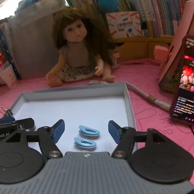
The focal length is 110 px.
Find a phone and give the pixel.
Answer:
(188, 92)

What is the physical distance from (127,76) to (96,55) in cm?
11.4

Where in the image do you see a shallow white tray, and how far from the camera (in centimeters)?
(130, 104), 20.3 centimeters

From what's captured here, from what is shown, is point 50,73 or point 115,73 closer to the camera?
point 50,73

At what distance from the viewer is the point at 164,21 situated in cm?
30.6

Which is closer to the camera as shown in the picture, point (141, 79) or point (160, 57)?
point (160, 57)

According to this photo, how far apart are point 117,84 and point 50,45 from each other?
1.007 ft

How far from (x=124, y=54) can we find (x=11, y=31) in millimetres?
488

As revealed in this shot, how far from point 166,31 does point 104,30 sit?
28.2cm

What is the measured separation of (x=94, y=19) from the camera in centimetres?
26.2

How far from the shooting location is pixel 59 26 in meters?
0.241

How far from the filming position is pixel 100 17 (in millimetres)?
289

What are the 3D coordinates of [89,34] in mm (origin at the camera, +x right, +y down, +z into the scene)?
(-19, -179, 281)

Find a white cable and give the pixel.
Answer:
[148, 97]

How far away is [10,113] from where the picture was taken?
0.231 metres

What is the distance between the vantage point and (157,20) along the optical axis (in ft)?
0.981

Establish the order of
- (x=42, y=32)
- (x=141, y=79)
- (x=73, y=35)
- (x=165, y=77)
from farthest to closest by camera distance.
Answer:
(x=42, y=32)
(x=141, y=79)
(x=73, y=35)
(x=165, y=77)

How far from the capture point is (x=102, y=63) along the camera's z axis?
0.303m

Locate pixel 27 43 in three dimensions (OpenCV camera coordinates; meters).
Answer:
(-0.286, -0.224, 0.359)

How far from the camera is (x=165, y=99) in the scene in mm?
235
